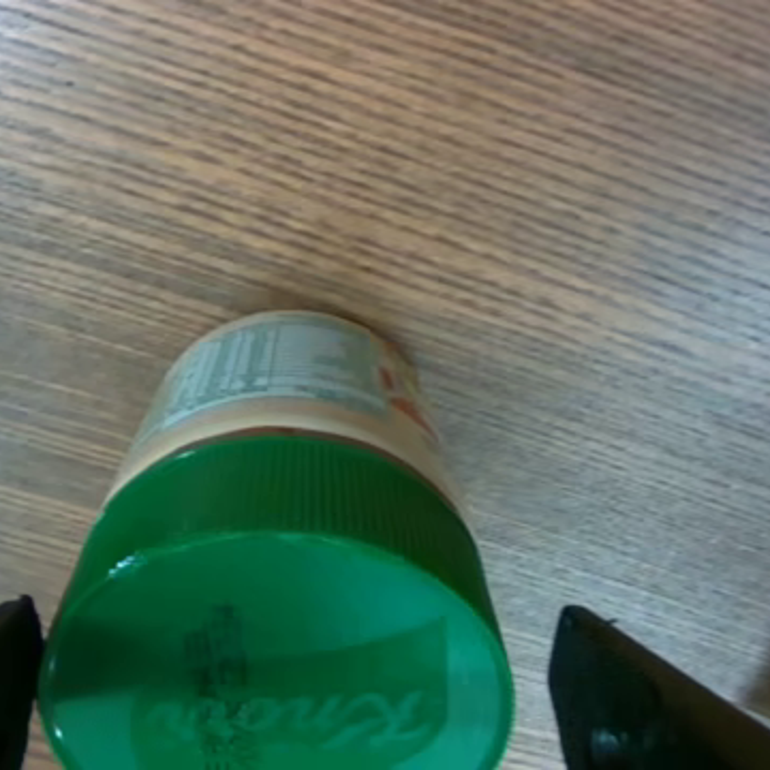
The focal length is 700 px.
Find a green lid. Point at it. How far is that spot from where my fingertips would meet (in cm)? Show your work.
Where the fingertips would meet: at (293, 637), depth ≈ 9.5 cm
Green lid: at (274, 640), depth ≈ 8.6 cm
Ahead = object depth - fingertip depth = 8.6 - 9.5 = -0.9 cm
Right of the fingertips ≈ -0.2 cm
Down from the fingertips ≈ -0.3 cm
Distance = √(ahead² + right² + down²) = √((-0.9)² + (-0.2)² + (-0.3)²) = 1.0 cm
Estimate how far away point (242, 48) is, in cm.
13.6
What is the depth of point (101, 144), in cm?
14.5
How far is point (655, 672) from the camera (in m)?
0.07
